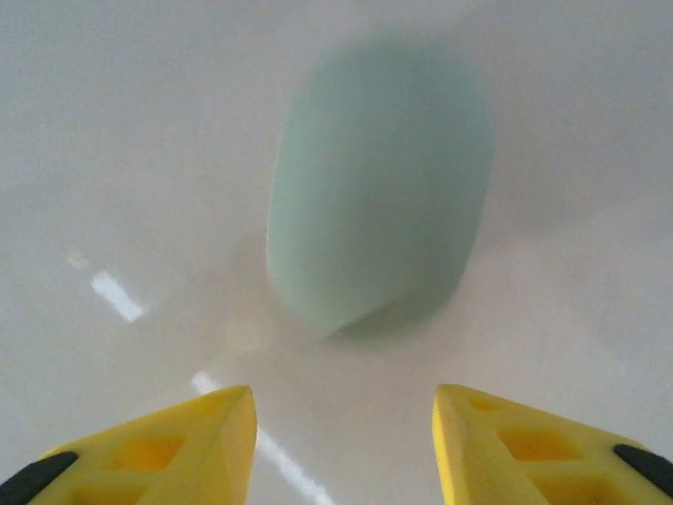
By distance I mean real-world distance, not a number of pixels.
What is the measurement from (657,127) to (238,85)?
98mm

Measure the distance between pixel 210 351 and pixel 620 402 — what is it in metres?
0.114

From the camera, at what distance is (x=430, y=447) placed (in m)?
0.118

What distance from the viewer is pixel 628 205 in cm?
10.0

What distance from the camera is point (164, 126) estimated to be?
98mm

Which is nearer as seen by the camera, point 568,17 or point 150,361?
point 568,17

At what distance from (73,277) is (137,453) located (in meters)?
0.059

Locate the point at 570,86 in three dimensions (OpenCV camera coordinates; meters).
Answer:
(0.053, -0.037, 0.094)

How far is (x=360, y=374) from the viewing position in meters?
0.113

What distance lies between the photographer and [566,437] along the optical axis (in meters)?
0.066

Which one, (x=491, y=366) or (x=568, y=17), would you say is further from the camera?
(x=491, y=366)

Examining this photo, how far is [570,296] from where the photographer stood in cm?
10.6

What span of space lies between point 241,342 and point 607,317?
9.7 cm

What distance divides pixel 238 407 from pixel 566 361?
0.285 ft

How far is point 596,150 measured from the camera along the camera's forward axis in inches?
3.82

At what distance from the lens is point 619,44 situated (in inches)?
3.60

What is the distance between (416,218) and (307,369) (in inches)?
1.98

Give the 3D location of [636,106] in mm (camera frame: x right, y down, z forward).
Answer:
(69, -33, 95)

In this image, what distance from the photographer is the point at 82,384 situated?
11.5cm

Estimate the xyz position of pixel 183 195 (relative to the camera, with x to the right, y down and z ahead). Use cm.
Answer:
(-3.8, -1.4, 10.1)
